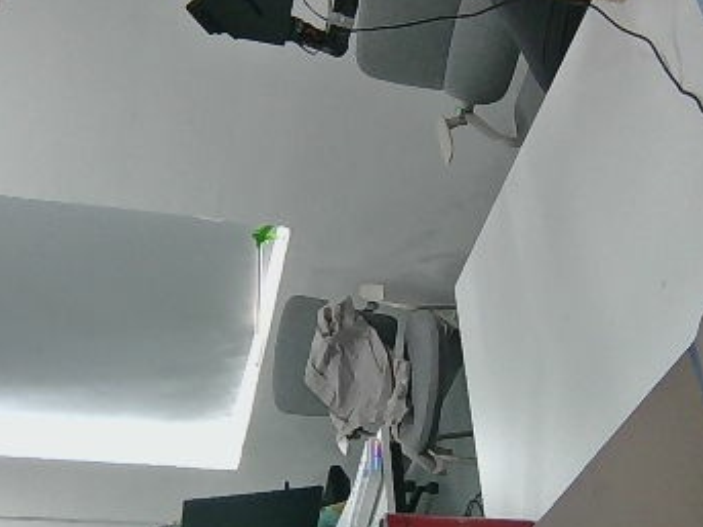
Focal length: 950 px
<question>distance from camera to the surface at column 566, row 374, in metres?</question>
<answer>1.30 meters</answer>
<question>Say whether the surface at column 683, row 109 sits closer to the lens than the surface at column 599, row 99 does. (Y/N)</question>
<answer>Y</answer>
<question>Guess how far the surface at column 601, row 302 is from the lens. Measure in metres.</question>
<answer>1.23 meters</answer>
<question>The surface at column 607, row 411 is how far from the surface at column 599, row 99, in metres?</question>
<answer>0.43 meters</answer>
<question>Are the camera and the surface at column 626, row 66 separated by more than 3 meters? (Y/N)</question>
<answer>N</answer>
<question>depth from camera for the surface at column 607, row 411
Measure in metres.</question>
<answer>1.17 meters</answer>
